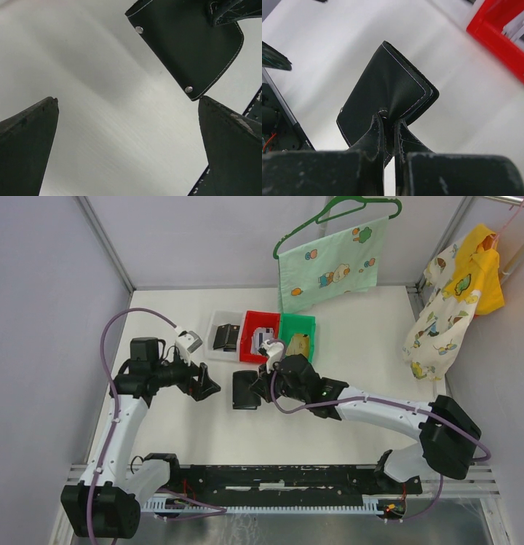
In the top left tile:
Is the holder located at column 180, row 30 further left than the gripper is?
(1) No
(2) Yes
(1)

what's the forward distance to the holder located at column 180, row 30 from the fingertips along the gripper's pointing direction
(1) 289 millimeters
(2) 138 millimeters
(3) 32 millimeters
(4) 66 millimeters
(4)

